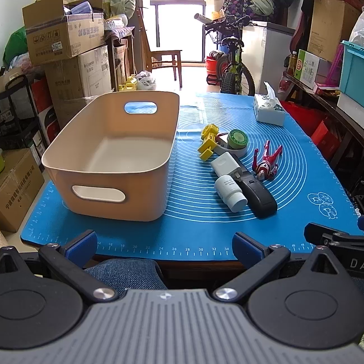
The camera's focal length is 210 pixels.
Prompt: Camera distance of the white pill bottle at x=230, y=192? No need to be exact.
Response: 0.34 metres.

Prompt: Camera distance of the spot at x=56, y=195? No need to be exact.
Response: 0.37 metres.

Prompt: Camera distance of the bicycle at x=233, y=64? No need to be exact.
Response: 1.11 metres.

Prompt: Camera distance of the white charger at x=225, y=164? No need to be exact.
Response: 0.39 metres.

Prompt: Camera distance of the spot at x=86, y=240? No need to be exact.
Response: 0.12 metres.

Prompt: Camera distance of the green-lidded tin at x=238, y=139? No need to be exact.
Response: 0.46 metres.

